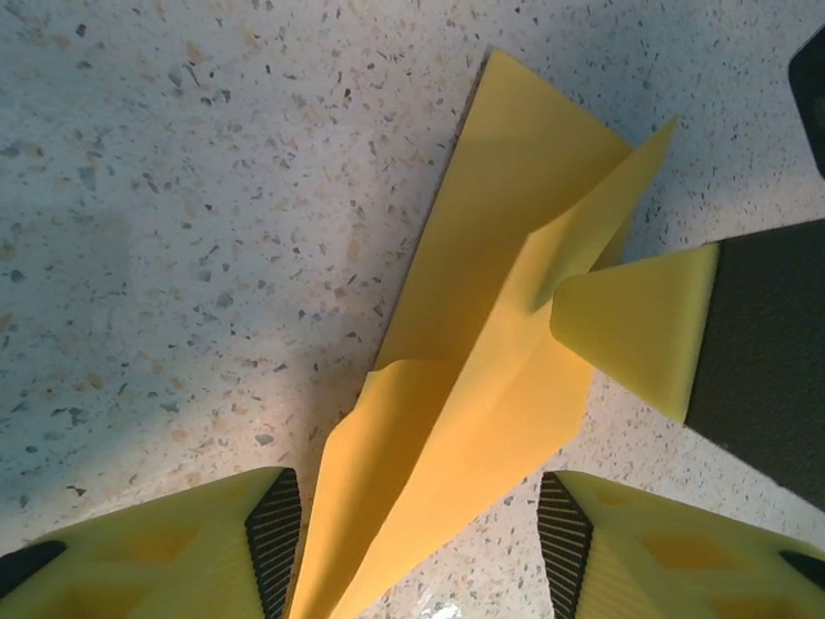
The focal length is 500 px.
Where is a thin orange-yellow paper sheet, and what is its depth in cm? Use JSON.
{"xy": [471, 399], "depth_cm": 13.7}
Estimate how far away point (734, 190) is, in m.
0.253
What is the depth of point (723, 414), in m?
0.094
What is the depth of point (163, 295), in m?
0.106
